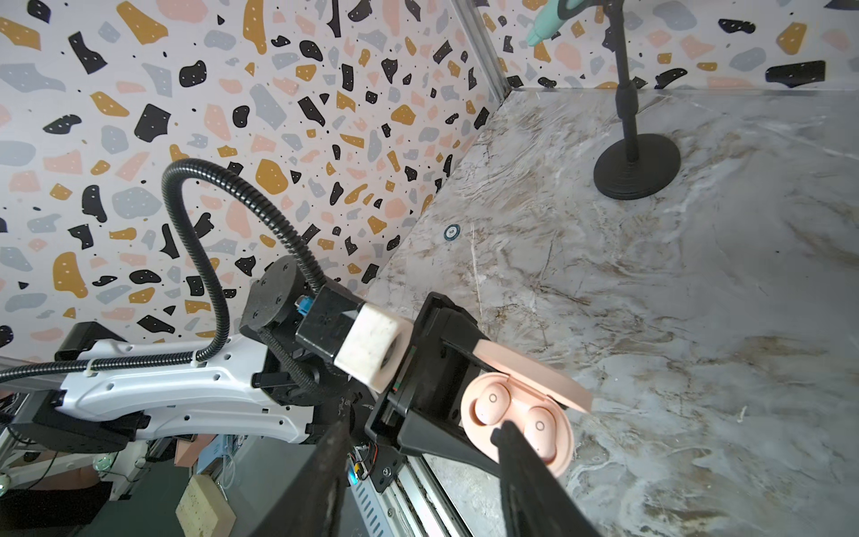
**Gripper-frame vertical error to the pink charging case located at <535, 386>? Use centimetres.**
down by 2.5

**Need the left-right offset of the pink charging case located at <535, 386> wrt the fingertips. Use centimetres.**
right by 5.5

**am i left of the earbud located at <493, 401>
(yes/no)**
Yes.

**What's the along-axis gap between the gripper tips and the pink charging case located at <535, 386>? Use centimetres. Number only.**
4.1

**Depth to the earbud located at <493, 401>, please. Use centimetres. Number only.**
16.8

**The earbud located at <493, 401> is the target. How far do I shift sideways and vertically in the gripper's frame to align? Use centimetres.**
right by 4.1, then down by 5.1

